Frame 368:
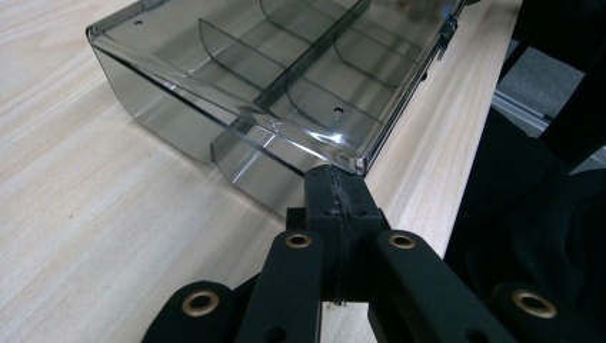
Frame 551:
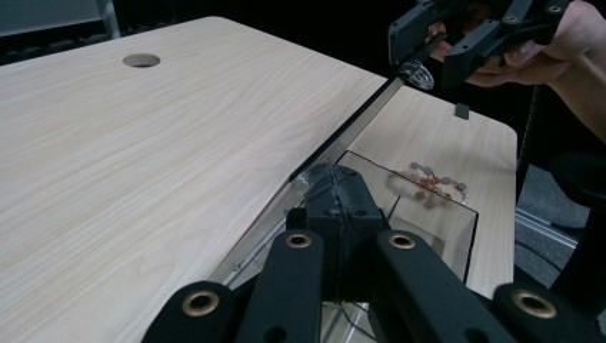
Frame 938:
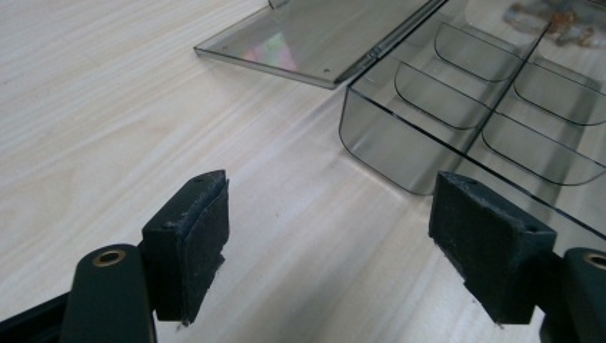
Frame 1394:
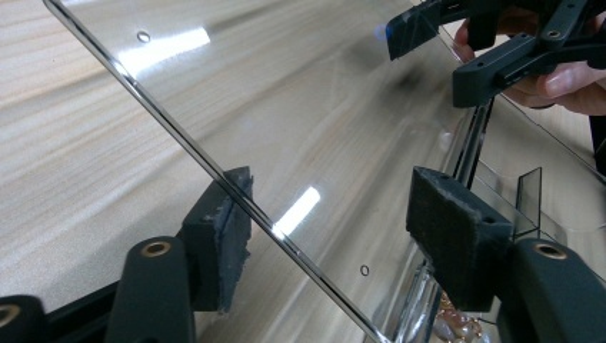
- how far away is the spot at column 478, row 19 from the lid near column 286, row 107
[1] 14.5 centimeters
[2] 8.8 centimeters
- 1
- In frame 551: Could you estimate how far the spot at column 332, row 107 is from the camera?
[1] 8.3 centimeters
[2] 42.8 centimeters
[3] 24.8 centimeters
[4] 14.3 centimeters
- 2
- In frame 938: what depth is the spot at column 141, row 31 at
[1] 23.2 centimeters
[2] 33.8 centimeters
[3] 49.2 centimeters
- 1
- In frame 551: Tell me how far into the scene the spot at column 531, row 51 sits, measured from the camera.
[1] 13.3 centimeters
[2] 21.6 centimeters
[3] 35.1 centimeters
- 2
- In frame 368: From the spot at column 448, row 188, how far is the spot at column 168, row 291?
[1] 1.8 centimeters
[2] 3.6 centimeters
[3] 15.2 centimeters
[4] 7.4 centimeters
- 3
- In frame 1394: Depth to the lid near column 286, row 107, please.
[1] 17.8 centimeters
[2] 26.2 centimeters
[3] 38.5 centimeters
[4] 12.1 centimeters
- 1
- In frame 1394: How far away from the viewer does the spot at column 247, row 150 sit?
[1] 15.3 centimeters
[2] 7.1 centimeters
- 1
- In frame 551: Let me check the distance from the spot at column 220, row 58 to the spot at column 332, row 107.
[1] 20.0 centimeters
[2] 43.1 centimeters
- 1
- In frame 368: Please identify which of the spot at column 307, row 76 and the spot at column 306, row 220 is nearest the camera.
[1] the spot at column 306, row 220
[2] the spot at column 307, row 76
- 1
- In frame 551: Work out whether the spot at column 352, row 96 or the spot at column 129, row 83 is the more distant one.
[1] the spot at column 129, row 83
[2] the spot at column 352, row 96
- 2
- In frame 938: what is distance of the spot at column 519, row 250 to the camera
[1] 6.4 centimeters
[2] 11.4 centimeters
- 1
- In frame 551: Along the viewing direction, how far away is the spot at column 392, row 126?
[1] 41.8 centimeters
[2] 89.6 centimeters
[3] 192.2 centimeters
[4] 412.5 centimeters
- 1
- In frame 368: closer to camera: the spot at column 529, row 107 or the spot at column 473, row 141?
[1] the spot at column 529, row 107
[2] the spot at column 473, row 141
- 2
